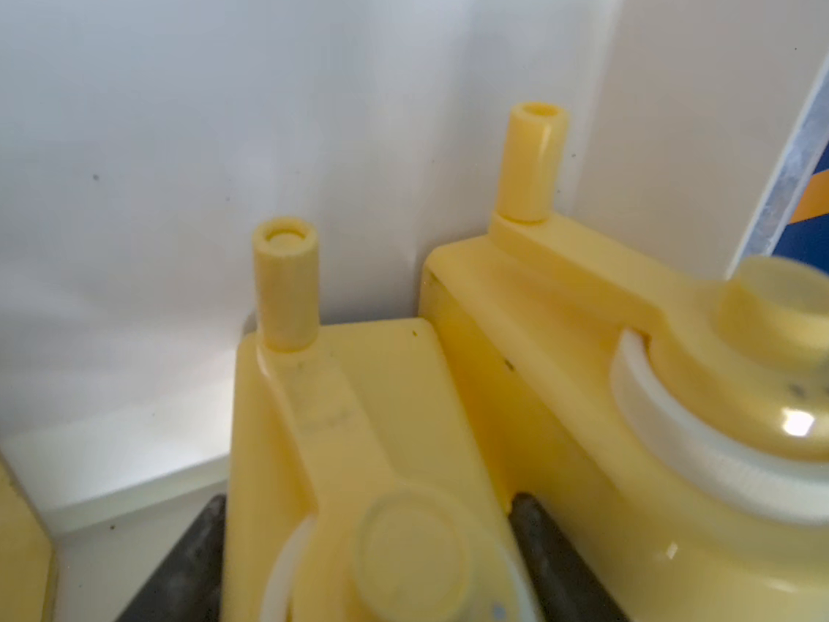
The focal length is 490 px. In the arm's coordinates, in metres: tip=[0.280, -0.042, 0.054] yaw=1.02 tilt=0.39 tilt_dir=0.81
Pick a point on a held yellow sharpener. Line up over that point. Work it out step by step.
Held yellow sharpener: at (354, 443)
Spot straight below the gripper: (317, 366)
Offset right in the image ≈ -0.006 m, ignoring height (the point only appears right of the landing spot because of the viewpoint)
Offset up in the image ≈ 0.028 m, ignoring height (the point only appears below the landing spot because of the viewpoint)
Image right, in the arm's axes = (cos(yaw), sin(yaw)) = (cos(1.02), sin(1.02)) = (0.523, 0.852)
Image up, in the arm's axes = (-sin(yaw), cos(yaw)) = (-0.852, 0.523)
Move = offset right × image right + offset up × image up = -0.006 × (0.523, 0.852) + 0.028 × (-0.852, 0.523) = (-0.027, 0.010) m
New position = tip + move = (0.280, -0.042) + (-0.027, 0.010) = (0.253, -0.032) m
Length of the move = √((-0.027)² + 0.010²) = 0.029 m
Lined up before the move (within 0.02 m)? 0.029 ≥ 0.02, so no
